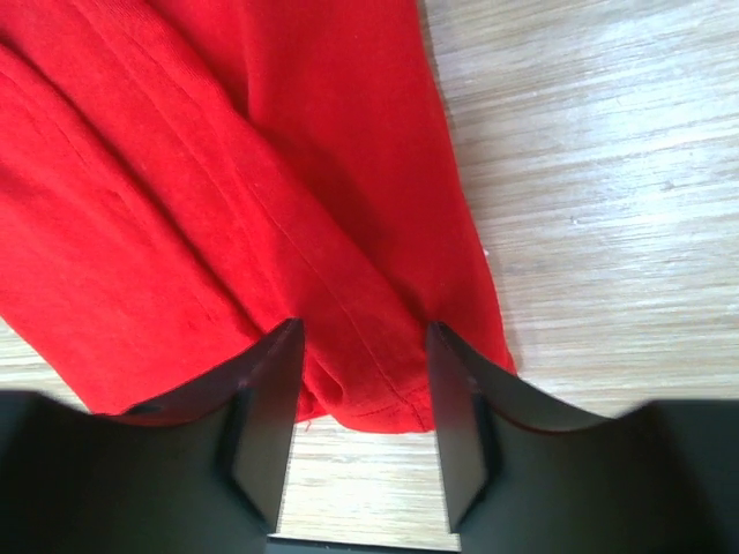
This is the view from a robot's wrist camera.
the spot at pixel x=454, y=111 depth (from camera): 133 mm
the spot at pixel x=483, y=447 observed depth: 76 mm
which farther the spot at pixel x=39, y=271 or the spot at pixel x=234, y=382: The spot at pixel x=39, y=271
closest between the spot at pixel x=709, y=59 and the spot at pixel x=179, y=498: The spot at pixel x=179, y=498
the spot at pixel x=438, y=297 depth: 147 mm
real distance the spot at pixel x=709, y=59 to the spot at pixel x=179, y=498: 150 mm
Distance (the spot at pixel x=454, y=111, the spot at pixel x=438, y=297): 57 mm
